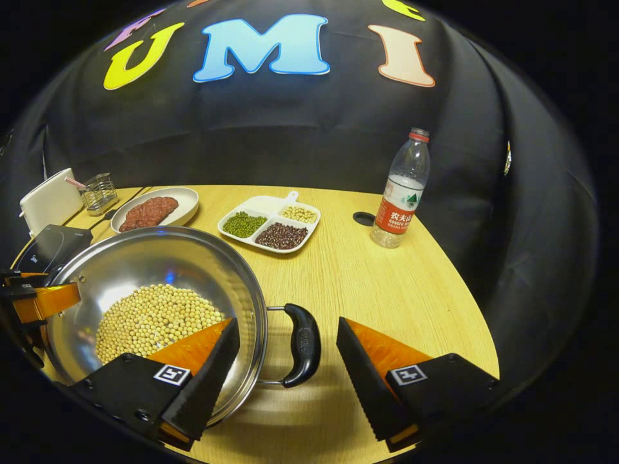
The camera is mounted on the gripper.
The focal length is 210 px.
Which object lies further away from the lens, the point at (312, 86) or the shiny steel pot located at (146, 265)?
point at (312, 86)
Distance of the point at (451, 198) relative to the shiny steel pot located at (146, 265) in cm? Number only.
79.9
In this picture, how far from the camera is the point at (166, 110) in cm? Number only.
37.9
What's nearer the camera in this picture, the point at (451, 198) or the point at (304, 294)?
point at (304, 294)
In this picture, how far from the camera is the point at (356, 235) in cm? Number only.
38.0
